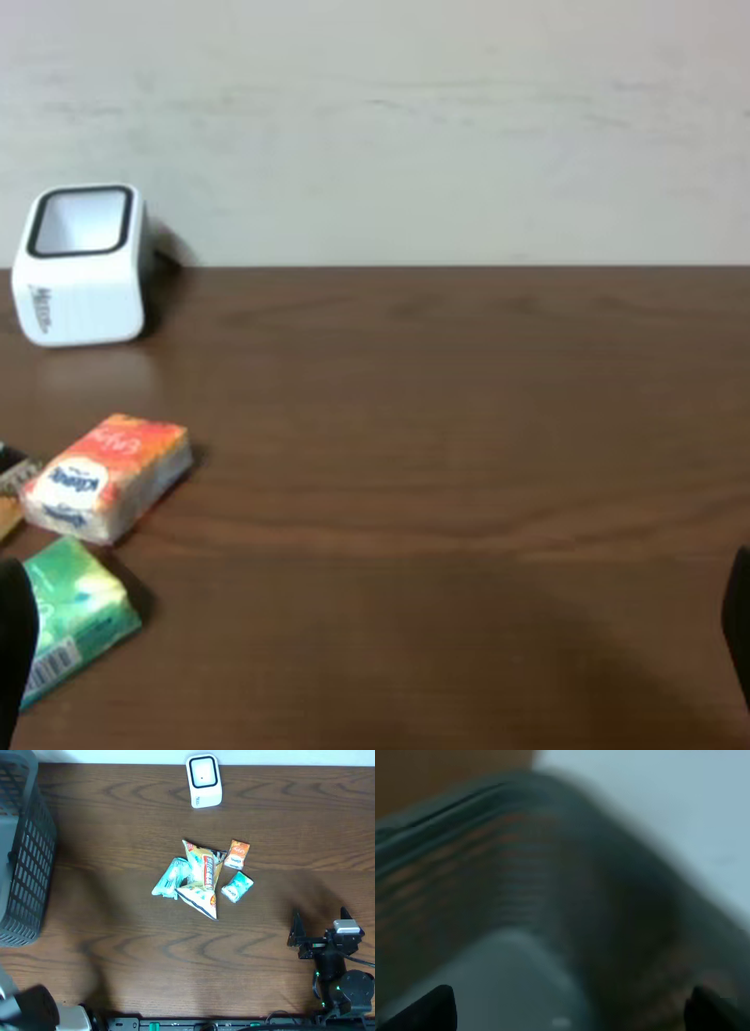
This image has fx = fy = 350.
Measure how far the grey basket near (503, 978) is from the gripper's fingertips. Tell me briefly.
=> Around 14 inches, I'd say.
